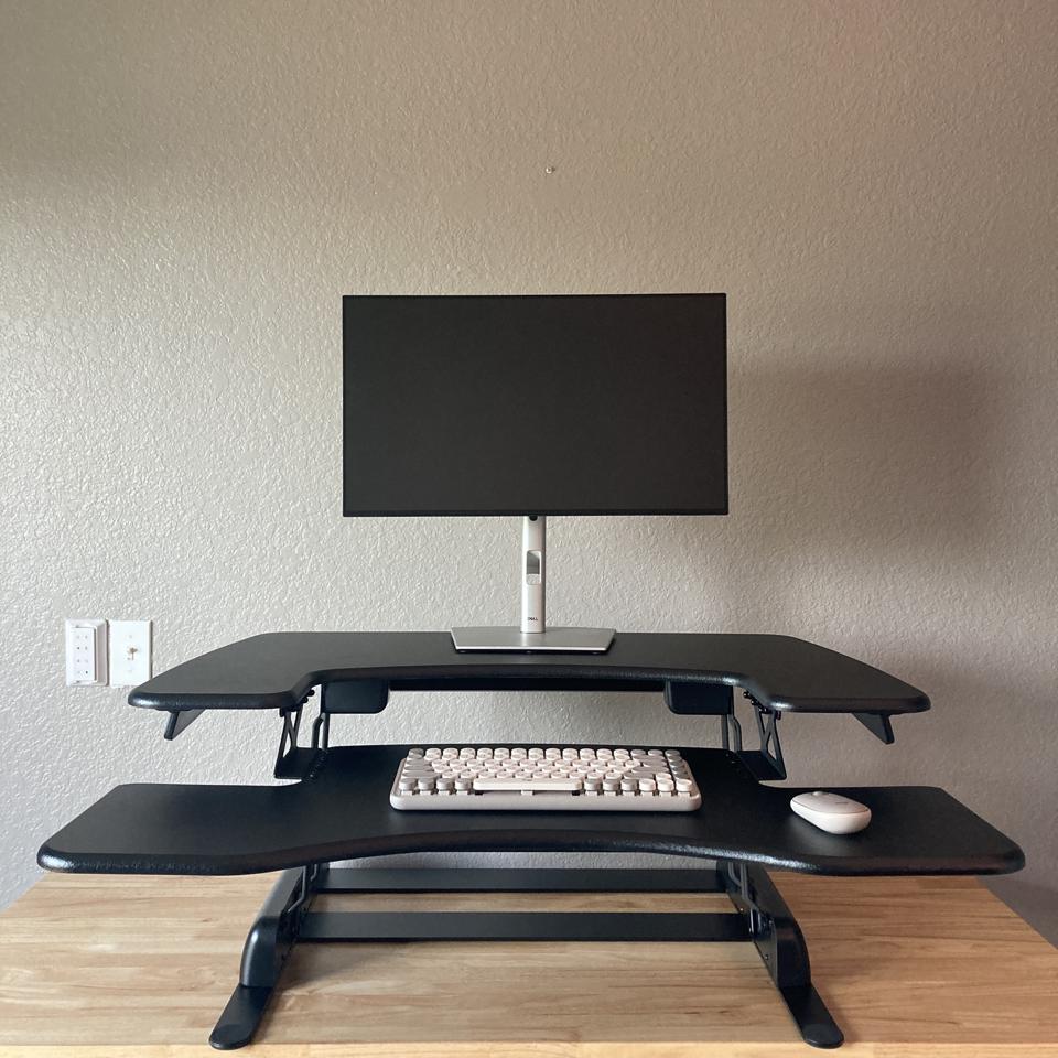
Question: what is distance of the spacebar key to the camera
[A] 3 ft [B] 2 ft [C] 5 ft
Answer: [C]

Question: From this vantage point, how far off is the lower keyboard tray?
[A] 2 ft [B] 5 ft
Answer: [B]

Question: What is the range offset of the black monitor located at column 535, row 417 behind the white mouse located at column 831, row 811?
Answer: 1 ft

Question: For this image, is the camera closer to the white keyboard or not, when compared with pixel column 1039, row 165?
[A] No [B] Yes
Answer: [B]

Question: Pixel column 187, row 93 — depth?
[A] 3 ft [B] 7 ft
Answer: [B]

